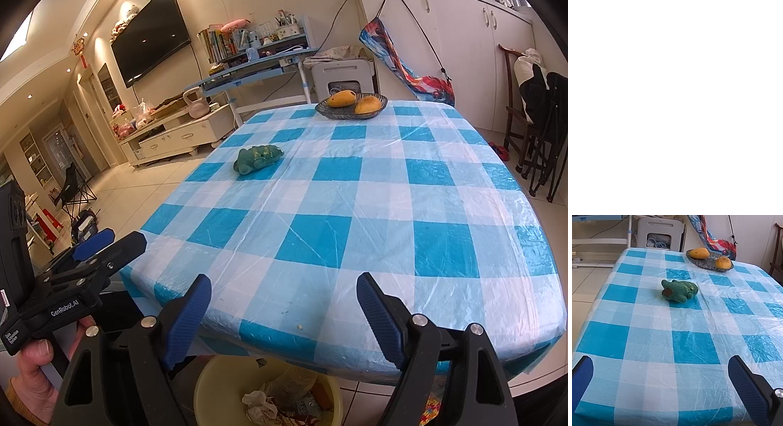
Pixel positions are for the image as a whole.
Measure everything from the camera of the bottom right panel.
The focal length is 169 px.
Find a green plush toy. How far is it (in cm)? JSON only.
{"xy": [679, 291], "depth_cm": 27.7}
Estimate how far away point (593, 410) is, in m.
0.12
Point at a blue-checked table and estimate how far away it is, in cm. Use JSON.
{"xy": [688, 340], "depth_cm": 21.4}
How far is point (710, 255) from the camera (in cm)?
53.8
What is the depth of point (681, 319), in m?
0.25
